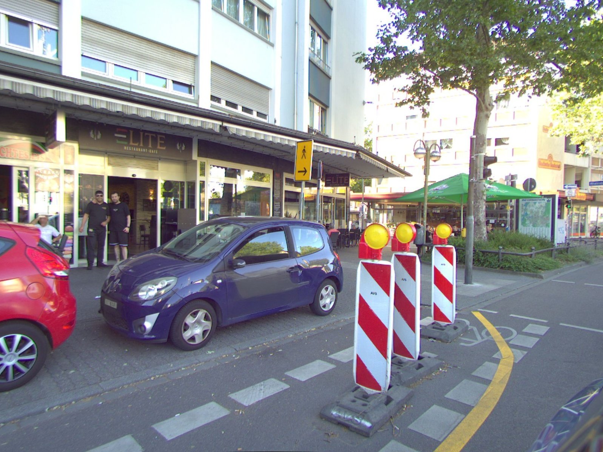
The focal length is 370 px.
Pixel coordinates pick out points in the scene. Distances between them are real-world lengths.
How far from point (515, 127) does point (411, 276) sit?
26722 mm

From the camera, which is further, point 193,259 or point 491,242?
point 491,242

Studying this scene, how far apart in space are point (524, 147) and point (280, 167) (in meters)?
24.7

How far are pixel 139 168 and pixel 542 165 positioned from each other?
101 feet

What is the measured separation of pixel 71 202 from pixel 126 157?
6.88 ft

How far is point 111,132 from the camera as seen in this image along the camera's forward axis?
8.84 m

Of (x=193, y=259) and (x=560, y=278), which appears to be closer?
(x=193, y=259)

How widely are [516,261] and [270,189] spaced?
785cm

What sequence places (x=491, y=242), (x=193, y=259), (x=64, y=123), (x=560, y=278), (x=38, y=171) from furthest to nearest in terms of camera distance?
(x=491, y=242), (x=560, y=278), (x=38, y=171), (x=64, y=123), (x=193, y=259)

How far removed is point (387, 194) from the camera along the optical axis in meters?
32.8

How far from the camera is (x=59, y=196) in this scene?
810 centimetres

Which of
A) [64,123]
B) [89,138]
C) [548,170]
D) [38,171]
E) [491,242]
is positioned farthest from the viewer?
[548,170]

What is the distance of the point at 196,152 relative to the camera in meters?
10.6

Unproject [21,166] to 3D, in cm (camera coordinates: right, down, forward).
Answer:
(-603, -124, 761)

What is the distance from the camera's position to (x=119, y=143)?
8981 millimetres

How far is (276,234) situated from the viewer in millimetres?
5637

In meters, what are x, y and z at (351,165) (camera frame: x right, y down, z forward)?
(2.28, -2.65, 17.37)

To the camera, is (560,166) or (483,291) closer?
(483,291)

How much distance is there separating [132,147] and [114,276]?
19.2 ft

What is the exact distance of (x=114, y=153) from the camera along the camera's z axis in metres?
9.57

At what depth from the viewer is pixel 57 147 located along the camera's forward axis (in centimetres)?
798

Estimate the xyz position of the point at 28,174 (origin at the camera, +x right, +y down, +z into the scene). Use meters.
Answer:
(-5.88, -1.05, 7.62)

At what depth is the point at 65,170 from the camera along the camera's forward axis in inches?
322
